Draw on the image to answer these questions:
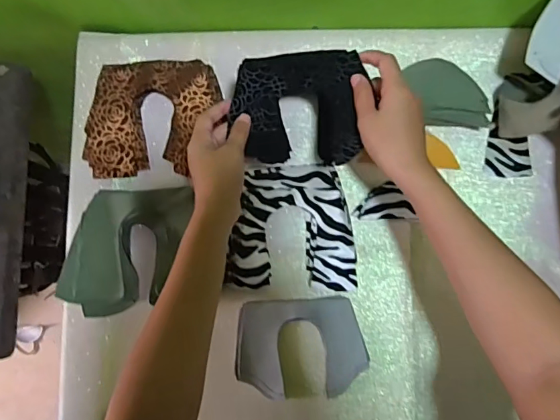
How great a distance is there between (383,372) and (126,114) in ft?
1.43

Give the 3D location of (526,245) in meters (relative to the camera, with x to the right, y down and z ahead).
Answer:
(0.282, 0.042, 0.521)

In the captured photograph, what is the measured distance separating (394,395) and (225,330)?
0.21 metres

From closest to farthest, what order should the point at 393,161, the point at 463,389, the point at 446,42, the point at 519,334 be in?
the point at 519,334 → the point at 393,161 → the point at 463,389 → the point at 446,42

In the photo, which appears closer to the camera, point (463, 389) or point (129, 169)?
point (463, 389)

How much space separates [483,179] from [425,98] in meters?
0.12

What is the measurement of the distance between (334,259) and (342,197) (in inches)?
2.94

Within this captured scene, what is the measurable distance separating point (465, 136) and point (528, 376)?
296 millimetres

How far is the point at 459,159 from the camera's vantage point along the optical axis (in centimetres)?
53.9

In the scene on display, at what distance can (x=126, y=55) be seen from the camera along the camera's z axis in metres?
0.60

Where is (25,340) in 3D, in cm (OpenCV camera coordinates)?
(-72.0, 37.2, 126.1)

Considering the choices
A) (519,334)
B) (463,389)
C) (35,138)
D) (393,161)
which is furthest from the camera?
(35,138)

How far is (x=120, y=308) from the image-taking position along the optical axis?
521mm

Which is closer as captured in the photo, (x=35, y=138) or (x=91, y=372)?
(x=91, y=372)

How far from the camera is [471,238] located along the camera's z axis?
38.4cm

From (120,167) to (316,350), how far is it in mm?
323

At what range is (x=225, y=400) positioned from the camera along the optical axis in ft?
1.73

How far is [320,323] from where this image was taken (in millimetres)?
533

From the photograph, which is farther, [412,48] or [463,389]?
[412,48]

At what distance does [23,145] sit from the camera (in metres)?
0.62

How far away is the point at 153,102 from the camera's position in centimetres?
58.5

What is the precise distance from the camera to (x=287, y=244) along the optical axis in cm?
54.5

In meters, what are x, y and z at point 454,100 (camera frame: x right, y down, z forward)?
(0.198, -0.123, 0.528)
